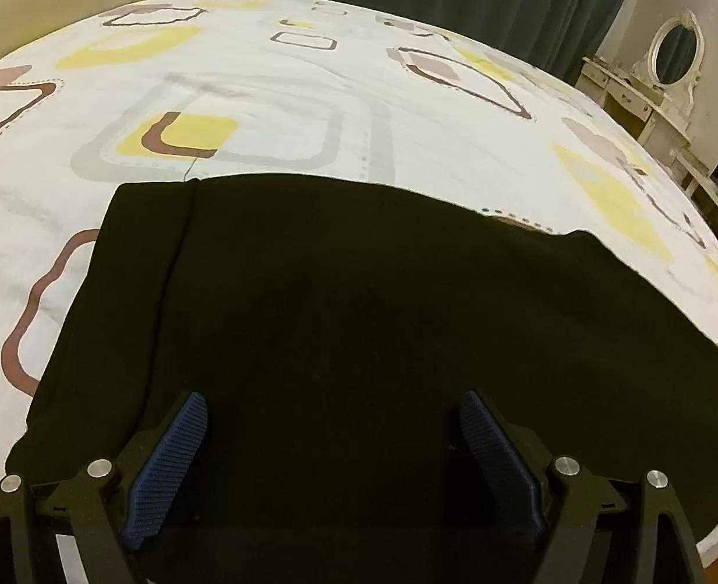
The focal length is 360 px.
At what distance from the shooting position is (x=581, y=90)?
2.159m

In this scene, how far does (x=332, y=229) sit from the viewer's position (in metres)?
0.166

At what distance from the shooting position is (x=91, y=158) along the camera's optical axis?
19.0cm

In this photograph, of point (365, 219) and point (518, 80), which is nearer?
point (365, 219)

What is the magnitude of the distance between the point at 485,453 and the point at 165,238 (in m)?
0.152

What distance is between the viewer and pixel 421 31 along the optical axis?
892 millimetres

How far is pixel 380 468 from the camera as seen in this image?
11.0 cm

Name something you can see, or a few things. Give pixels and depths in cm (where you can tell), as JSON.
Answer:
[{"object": "patterned bedsheet", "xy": [273, 82], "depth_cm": 32.5}, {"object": "white dressing table", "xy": [644, 82]}, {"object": "black pants", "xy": [331, 326], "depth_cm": 13.8}]

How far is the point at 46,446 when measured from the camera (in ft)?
0.257

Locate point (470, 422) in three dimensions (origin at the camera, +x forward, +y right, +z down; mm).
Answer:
(108, 37, 42)

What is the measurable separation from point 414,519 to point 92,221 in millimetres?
211

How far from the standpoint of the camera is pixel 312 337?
134 millimetres

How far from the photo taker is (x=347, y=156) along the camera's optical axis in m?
0.251

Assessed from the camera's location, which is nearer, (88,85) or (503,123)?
(88,85)

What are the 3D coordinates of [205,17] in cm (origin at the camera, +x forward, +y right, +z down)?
(55.2, -31.9, -60.3)

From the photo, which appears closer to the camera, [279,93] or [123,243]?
[123,243]

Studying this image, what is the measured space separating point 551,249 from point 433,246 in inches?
3.71

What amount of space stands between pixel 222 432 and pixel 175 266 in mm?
73
